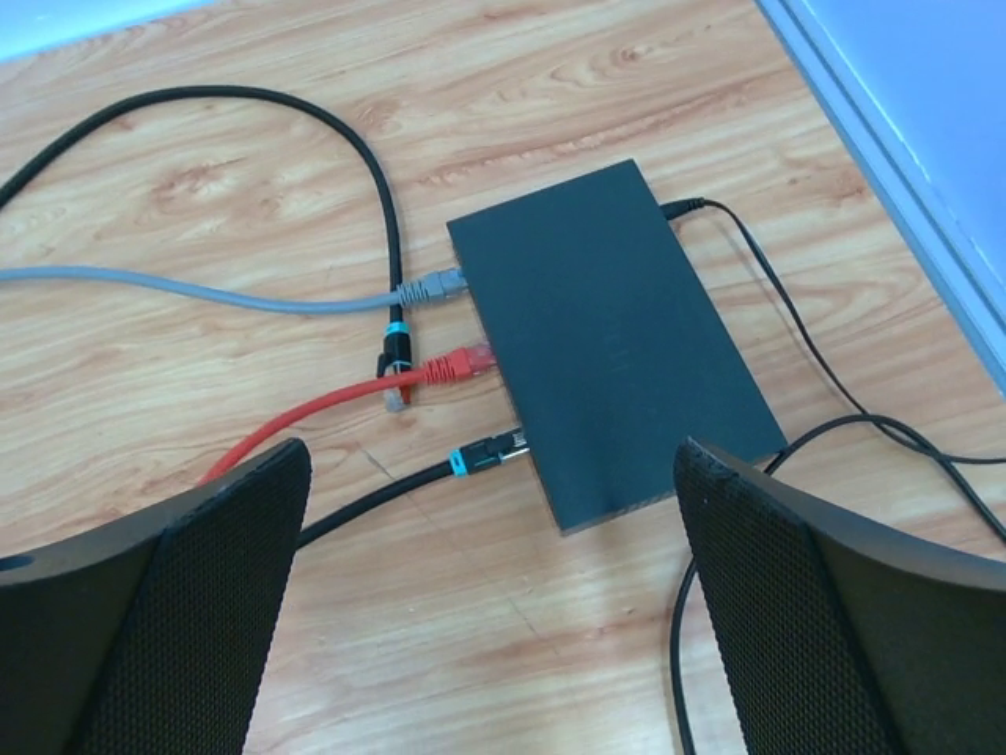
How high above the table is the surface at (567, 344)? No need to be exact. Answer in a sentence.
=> Measured up from the table, the surface at (567, 344) is at 25 millimetres.
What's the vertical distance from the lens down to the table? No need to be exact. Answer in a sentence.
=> The lens's height over the table is 275 millimetres.
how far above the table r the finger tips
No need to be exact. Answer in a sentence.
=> To bring its tips level with the table, the hand must descend 129 millimetres.
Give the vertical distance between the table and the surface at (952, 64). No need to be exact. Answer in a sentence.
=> Relative to the table, the height of the surface at (952, 64) is 23 millimetres.
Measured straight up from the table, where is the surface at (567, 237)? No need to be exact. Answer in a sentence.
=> Measured up from the table, the surface at (567, 237) is at 25 millimetres.
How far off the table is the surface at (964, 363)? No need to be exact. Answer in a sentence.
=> Measured up from the table, the surface at (964, 363) is at 0 millimetres.
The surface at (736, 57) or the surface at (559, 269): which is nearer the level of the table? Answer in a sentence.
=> The one that's lower is the surface at (736, 57).
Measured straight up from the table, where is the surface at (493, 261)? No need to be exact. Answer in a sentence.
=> The surface at (493, 261) is 25 millimetres above the table.
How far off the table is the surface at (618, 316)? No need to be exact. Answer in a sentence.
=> Relative to the table, the height of the surface at (618, 316) is 25 millimetres.
